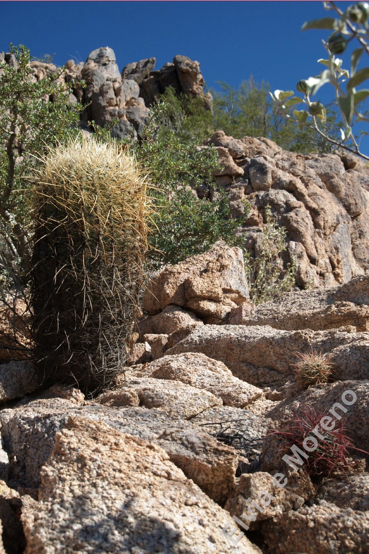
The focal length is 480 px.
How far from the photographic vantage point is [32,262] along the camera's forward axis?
13.6ft

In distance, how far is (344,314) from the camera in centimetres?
455

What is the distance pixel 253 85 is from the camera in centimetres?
2648

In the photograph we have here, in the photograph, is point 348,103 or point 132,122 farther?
point 132,122

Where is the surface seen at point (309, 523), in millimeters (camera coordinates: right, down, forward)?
(533, 1052, 2055)

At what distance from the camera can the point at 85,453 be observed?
2248 millimetres

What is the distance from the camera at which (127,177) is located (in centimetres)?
416

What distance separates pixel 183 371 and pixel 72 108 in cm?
488

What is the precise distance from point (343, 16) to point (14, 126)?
6.06 meters

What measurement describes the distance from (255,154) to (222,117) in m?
10.9

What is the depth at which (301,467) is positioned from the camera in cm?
241

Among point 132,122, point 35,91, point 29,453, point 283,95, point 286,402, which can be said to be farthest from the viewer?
point 132,122

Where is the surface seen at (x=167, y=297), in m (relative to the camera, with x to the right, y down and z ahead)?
(-0.21, 0.25, 5.77)

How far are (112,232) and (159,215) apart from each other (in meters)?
1.77

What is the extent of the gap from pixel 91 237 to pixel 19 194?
3041mm

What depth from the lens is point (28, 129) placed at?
7.13 metres

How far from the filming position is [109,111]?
2334 cm

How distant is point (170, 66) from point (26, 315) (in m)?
28.8

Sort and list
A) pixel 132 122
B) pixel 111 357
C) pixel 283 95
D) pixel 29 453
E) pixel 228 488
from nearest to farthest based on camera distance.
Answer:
pixel 283 95 → pixel 228 488 → pixel 29 453 → pixel 111 357 → pixel 132 122

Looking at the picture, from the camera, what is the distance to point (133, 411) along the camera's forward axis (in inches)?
125

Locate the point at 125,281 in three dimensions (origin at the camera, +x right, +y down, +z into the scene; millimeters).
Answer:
(-506, 42, 4145)

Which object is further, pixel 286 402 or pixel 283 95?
pixel 286 402

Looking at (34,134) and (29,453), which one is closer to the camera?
(29,453)
